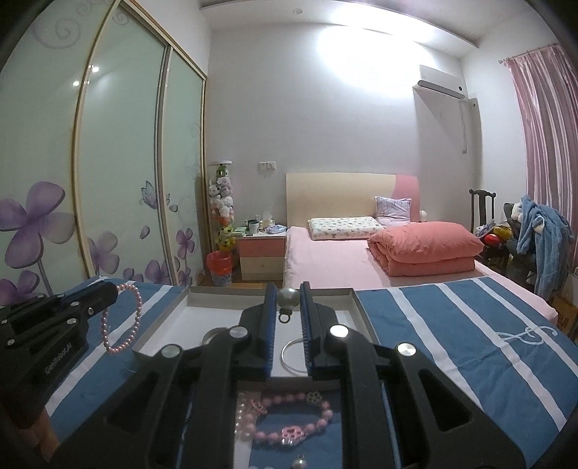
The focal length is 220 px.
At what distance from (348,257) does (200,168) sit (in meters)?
1.739

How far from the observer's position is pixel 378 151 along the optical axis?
2180 millimetres

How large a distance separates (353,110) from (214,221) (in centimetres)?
193.7

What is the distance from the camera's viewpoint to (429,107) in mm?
2013

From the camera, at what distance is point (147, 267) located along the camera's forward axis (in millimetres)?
1291

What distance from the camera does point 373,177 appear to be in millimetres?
2183

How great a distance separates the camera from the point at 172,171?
1.584 metres

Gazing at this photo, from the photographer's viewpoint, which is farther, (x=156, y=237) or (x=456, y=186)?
(x=456, y=186)

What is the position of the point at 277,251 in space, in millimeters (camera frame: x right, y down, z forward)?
(-97, 148, 2075)

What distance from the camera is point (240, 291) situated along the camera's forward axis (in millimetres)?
409

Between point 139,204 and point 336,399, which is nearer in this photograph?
point 336,399

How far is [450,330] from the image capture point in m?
0.276

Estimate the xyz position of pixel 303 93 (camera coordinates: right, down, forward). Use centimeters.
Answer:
(16.6, -154.3, 205.7)

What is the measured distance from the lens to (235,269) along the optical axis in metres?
2.252

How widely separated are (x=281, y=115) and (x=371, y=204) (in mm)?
1341

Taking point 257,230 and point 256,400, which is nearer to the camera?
point 256,400

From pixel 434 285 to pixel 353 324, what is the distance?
0.260 metres

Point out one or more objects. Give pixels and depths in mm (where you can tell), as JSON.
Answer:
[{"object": "pink charm bracelet", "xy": [293, 420]}, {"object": "pearl pendant", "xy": [288, 298], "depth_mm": 118}]
